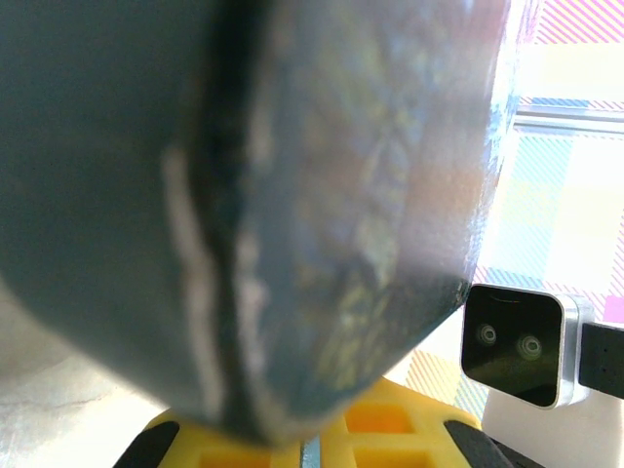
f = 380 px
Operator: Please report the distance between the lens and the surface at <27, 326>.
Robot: 7.8 cm
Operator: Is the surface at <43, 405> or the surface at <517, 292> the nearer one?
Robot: the surface at <43, 405>
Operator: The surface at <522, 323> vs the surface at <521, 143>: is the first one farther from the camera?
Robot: no
